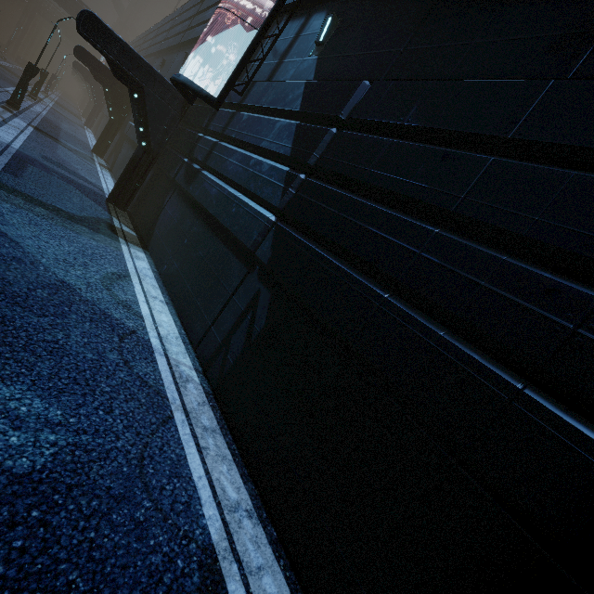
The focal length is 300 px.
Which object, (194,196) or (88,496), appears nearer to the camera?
(88,496)

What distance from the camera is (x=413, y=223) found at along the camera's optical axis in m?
3.56

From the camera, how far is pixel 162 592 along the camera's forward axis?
242 centimetres

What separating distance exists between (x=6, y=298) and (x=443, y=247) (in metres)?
5.66

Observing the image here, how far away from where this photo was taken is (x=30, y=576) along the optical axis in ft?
6.70

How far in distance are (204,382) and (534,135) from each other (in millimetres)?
5628

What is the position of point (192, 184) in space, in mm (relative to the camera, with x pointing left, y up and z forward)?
(2961, 3198, 8422)

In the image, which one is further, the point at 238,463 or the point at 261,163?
the point at 261,163

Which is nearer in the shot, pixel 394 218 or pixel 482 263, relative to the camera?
pixel 482 263

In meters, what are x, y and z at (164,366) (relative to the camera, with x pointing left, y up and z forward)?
(2.22, -1.16, 4.98)

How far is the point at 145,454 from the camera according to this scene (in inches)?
133

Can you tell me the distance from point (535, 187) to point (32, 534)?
5179 mm

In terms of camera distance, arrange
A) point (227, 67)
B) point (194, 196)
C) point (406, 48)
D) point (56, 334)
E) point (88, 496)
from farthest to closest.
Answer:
point (227, 67)
point (194, 196)
point (406, 48)
point (56, 334)
point (88, 496)

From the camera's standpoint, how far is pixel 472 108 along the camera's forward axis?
3.59m

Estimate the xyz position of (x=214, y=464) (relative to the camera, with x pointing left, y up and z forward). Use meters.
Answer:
(1.07, -2.18, 3.87)

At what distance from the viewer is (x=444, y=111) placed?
3832mm

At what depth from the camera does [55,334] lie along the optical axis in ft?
13.3

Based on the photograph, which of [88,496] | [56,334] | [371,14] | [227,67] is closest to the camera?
[88,496]

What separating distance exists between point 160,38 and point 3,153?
20791 mm

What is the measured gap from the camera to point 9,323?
3750 millimetres

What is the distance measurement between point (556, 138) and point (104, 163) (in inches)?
898

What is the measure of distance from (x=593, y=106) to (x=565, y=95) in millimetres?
312

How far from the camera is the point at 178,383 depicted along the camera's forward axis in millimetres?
4812
